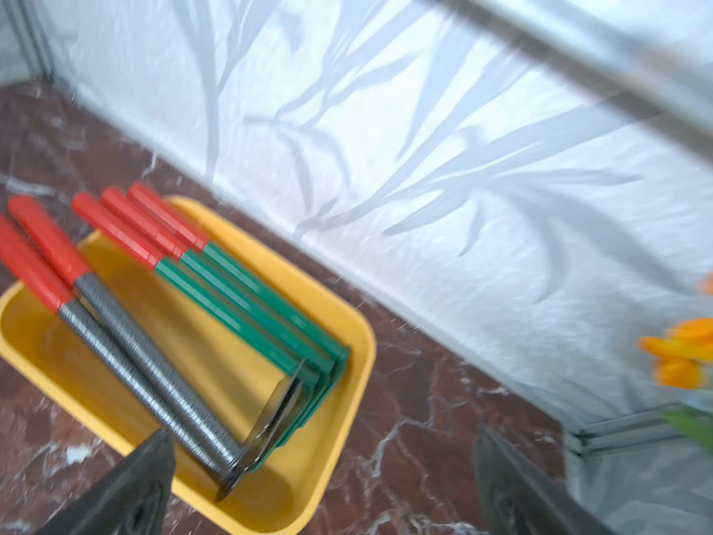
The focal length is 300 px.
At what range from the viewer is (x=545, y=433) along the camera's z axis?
51.3 cm

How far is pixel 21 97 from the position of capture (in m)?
0.463

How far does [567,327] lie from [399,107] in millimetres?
383

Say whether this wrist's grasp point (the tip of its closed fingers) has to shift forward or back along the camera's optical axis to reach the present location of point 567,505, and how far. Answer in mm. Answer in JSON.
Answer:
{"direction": "back", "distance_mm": 24}

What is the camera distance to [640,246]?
38.7 centimetres

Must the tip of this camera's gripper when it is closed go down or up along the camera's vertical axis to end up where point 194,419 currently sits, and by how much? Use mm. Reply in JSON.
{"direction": "down", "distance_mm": 83}

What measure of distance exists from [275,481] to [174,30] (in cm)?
58.1

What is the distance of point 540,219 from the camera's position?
0.405 m

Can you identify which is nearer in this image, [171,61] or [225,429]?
[225,429]

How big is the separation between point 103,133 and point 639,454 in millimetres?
1010

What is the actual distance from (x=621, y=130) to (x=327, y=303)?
35.1 cm

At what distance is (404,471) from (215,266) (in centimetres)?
34.0

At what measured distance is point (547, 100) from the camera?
0.332m

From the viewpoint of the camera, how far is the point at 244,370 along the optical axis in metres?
0.368

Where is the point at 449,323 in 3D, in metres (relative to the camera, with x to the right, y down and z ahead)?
(0.162, 0.092, 0.558)

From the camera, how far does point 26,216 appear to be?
26.9cm

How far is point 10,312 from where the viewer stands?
0.822 feet

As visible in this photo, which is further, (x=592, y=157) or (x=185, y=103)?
(x=185, y=103)

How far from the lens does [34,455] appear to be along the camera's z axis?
25.0 cm

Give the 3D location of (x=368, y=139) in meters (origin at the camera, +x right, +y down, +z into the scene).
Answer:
(0.014, -0.163, 0.417)

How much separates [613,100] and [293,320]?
15.59 inches

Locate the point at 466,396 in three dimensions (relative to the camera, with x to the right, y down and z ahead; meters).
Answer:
(0.168, 0.187, 0.491)

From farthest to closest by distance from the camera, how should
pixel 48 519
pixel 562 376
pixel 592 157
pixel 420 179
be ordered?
pixel 562 376, pixel 420 179, pixel 592 157, pixel 48 519

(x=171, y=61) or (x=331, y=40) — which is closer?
(x=331, y=40)

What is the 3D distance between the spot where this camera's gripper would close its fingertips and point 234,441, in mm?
237

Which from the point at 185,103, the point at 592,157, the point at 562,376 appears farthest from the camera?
the point at 562,376

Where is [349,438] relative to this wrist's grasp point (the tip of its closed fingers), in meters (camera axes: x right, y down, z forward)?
(-0.001, 0.152, 0.288)
